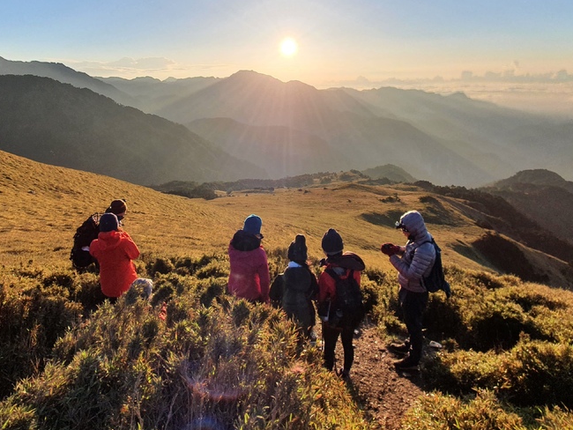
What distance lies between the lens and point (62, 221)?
21.6 meters

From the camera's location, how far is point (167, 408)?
3286 mm

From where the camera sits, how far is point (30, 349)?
4.71 metres

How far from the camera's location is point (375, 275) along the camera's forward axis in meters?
12.7

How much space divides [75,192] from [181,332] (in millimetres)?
35007

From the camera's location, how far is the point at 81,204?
29188 millimetres

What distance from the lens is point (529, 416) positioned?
4.72m

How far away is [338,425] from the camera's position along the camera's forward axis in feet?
11.8

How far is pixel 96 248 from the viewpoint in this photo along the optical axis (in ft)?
20.6

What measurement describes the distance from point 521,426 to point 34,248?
15.8m

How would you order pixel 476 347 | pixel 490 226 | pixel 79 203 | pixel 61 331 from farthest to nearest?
pixel 490 226, pixel 79 203, pixel 476 347, pixel 61 331

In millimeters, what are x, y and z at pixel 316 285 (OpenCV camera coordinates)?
(445, 1116, 6122)

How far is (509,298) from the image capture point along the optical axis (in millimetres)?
9363

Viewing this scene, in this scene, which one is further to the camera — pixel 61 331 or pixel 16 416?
pixel 61 331

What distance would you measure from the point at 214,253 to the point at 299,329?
28.8 ft

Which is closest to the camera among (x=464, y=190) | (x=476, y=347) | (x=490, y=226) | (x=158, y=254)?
(x=476, y=347)

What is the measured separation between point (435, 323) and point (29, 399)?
8247 millimetres

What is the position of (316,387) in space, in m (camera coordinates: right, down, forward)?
(0.27, 1.74, 3.97)

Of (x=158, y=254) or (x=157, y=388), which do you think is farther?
(x=158, y=254)

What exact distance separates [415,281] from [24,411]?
222 inches

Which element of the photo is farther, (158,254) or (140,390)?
(158,254)

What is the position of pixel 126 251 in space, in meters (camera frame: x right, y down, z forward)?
(-2.94, 0.65, 6.42)

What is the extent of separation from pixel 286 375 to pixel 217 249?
40.8 feet
